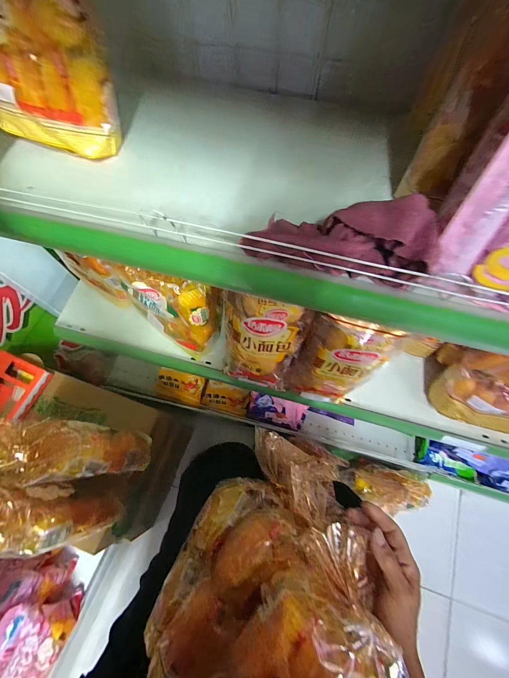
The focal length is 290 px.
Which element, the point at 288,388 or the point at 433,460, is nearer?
the point at 288,388

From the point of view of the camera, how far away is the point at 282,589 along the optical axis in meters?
0.278

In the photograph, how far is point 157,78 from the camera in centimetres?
43.3

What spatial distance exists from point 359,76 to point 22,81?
37.8 cm

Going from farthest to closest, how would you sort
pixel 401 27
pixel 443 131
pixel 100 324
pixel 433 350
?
pixel 100 324
pixel 433 350
pixel 401 27
pixel 443 131

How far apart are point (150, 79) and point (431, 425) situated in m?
0.733

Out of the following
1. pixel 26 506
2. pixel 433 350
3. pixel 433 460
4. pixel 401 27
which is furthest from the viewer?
pixel 433 460

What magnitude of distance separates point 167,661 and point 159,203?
478 mm

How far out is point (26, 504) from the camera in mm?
390

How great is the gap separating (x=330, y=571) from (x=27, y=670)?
2.147 ft

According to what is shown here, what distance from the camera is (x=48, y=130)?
32.2cm

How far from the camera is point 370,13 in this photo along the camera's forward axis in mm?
311

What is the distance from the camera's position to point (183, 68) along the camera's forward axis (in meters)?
0.421

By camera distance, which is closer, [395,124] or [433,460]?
[395,124]

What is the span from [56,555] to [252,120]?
0.931m

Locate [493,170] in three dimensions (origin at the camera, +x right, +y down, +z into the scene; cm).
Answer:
(16.0, -11.3, 19.2)

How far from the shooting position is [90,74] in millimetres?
291

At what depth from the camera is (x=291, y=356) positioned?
398mm

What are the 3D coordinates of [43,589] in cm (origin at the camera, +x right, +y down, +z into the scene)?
(-41.8, 49.6, 56.4)

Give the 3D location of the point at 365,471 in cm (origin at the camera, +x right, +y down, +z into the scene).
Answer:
(26.2, 31.4, 67.5)

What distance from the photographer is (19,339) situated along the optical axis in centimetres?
69.7

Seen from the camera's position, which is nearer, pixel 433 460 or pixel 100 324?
pixel 100 324

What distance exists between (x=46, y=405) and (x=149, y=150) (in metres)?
0.567
